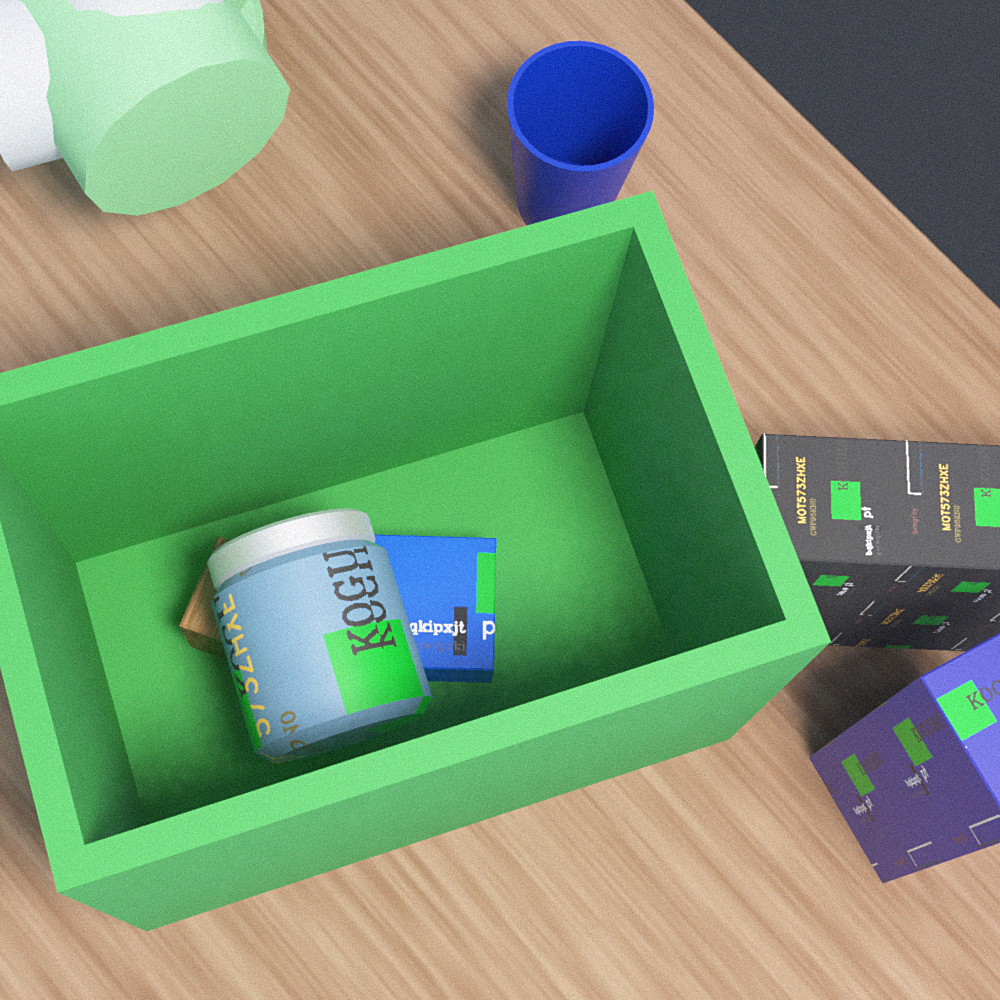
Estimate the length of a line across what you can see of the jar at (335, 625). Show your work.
Physical span ≈ 8.1 cm
Endpoints: (227, 659), (403, 605)
Span in pixels = sqrt((403 - 227)^2 + (659 - 605)^2) = 184 px
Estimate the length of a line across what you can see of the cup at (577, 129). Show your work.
Physical span ≈ 7.1 cm
Endpoints: (511, 137), (651, 122)
Span in pixels = sqrt((651 - 511)^2 + (137 - 122)^2) = 141 px
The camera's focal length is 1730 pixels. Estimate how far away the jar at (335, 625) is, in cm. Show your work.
Distance from the camera = focal length * physical span / span in pixels = 1730 * 8.1 / 184 = 76.2 cm
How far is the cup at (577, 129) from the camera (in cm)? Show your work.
Distance from the camera = focal length * physical span / span in pixels = 1730 * 7.1 / 141 = 87.1 cm
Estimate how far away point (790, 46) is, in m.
1.403
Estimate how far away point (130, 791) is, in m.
0.815
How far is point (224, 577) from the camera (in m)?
0.768
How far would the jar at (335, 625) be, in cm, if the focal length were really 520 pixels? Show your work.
Distance from the camera = focal length * physical span / span in pixels = 520 * 8.1 / 184 = 22.9 cm
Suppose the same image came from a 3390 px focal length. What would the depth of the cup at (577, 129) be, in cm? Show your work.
Distance from the camera = focal length * physical span / span in pixels = 3390 * 7.1 / 141 = 170.7 cm
